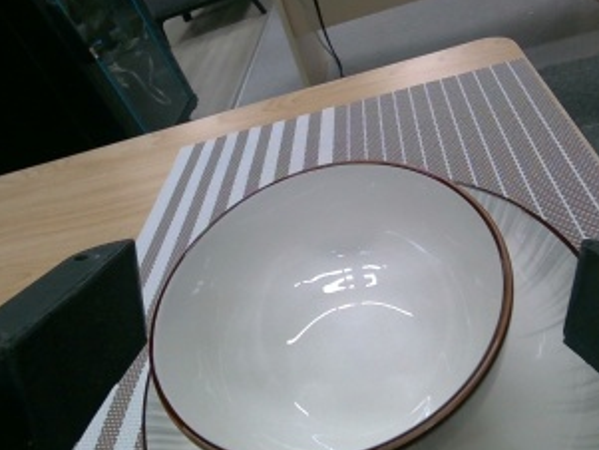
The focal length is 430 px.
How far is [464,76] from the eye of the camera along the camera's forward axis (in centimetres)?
33.4

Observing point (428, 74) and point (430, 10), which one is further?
point (430, 10)

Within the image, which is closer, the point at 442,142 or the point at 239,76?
the point at 442,142

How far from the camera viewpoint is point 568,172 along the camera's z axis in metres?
0.231

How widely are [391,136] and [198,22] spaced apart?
11.003ft

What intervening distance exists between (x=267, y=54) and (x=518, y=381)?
2365 mm

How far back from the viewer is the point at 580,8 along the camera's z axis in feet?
5.403

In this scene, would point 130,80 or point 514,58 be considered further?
point 130,80

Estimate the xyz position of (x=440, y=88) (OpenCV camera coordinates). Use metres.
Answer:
(0.110, -0.106, 0.333)

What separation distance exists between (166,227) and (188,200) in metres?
0.030

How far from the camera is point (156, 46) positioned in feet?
6.296

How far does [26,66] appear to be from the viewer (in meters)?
1.229

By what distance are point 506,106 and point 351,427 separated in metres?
0.234

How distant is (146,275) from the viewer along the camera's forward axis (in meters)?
0.292

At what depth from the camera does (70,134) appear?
135.7cm

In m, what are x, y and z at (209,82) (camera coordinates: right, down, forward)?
(-0.470, -0.750, 2.302)

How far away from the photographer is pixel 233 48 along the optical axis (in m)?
2.548

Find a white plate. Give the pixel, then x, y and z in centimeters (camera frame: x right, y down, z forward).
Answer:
(554, 407), at (8.7, 6.3, 14.4)

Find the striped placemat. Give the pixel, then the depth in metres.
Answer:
[452, 116], 0.301 metres
